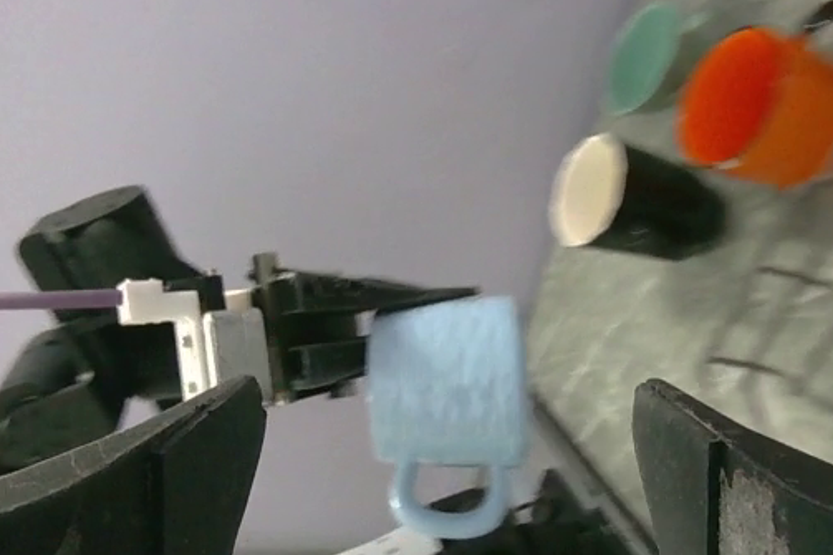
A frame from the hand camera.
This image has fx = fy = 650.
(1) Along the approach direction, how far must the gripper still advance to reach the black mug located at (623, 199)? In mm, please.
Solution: 263 millimeters forward.
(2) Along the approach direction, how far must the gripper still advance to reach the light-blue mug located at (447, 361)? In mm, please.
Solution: 115 millimeters forward.
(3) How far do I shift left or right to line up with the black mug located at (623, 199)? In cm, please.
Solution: Approximately 10.6 centimeters to the right.
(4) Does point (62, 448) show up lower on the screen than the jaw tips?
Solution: Yes.
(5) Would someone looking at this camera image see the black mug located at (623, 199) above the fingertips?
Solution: Yes.
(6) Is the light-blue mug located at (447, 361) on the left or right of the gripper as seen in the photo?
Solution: Left, that's it.
